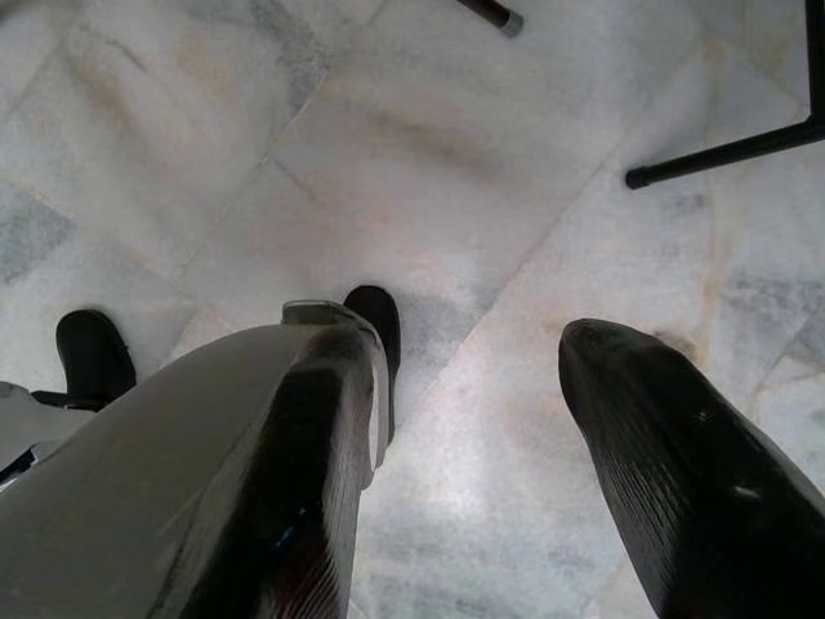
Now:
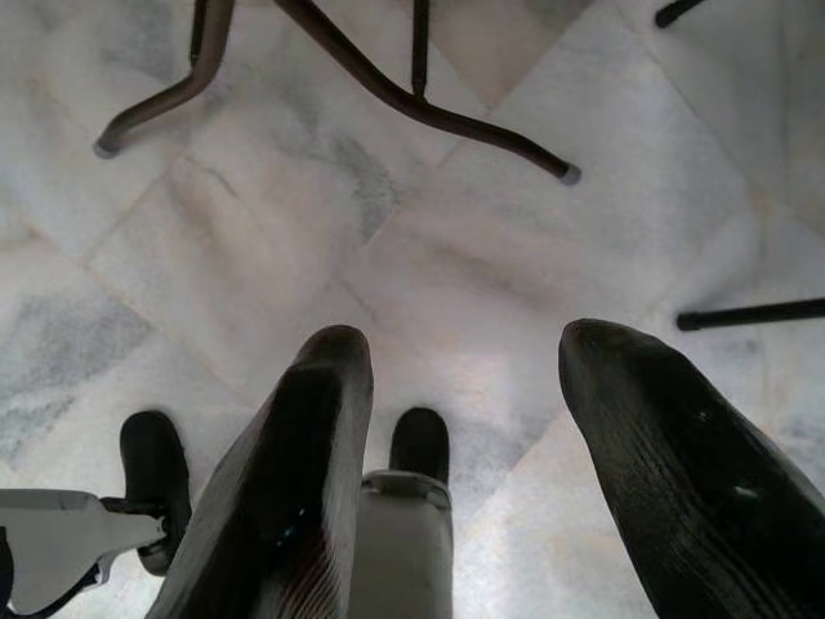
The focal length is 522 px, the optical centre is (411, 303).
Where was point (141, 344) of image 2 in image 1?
[62, 242]
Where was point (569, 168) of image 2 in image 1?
[510, 16]
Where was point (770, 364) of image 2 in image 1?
[718, 218]
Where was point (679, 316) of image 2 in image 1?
[628, 173]
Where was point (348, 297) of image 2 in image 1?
[282, 175]
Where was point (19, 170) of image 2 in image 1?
out of view
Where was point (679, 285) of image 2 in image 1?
[629, 142]
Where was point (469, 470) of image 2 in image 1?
[421, 344]
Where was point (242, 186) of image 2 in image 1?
[151, 58]
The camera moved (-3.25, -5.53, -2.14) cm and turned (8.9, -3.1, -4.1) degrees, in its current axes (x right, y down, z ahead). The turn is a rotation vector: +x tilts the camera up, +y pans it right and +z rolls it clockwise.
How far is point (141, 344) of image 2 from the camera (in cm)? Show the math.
In image 1: (62, 242)
Lens distortion: small
With the camera's turn undone = (62, 242) rotated by (-8.9, 3.1, 4.1) degrees = (107, 301)
Parallax in y = 301 - 344 = -43 px
Pixels from centre = 301 - 303 = -2 px
Depth = (focal length * move down - pixels from centre * move ahead) / parallax = (522 * (-5.53) - (-2) * (-2.14)) / (-43) = (-2886.66 - 4.28) / (-43) = -2890.94 / (-43) = 67.2 cm
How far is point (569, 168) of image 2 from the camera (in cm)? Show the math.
In image 1: (510, 16)
Lens distortion: small
With the camera's turn undone = (510, 16) rotated by (-8.9, 3.1, 4.1) degrees = (548, 119)
Parallax in y = 119 - 168 = -49 px
Pixels from centre = 119 - 303 = -184 px
Depth = (focal length * move down - pixels from centre * move ahead) / parallax = (522 * (-5.53) - (-184) * (-2.14)) / (-49) = (-2886.66 - 393.76) / (-49) = -3280.42 / (-49) = 66.9 cm
